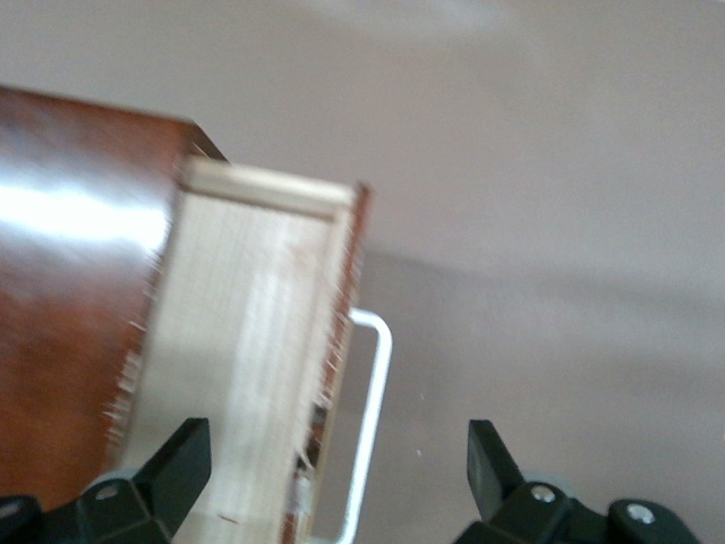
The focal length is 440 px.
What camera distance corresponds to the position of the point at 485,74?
1.570ft

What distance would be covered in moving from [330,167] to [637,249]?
33.6cm

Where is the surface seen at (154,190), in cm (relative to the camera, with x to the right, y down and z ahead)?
(-12.0, -4.9, 24.8)

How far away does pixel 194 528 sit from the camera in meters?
0.313

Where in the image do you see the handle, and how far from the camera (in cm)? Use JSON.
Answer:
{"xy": [373, 419], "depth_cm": 43.9}

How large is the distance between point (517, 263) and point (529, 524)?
389 mm

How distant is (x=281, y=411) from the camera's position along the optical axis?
0.998ft

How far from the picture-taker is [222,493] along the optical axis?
12.31 inches

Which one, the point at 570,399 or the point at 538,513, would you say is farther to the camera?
the point at 570,399

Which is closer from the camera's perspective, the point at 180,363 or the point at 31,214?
the point at 31,214

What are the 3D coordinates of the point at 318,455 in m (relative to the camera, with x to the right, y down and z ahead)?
(-0.029, 0.110, 0.272)

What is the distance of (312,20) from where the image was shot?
0.483 metres

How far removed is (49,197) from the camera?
246 millimetres

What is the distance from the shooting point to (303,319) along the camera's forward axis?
30.7cm

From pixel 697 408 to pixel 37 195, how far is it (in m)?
0.588

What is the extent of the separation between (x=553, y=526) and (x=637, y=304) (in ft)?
1.425

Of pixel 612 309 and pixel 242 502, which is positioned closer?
pixel 242 502

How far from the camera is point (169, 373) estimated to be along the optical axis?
30.6 centimetres
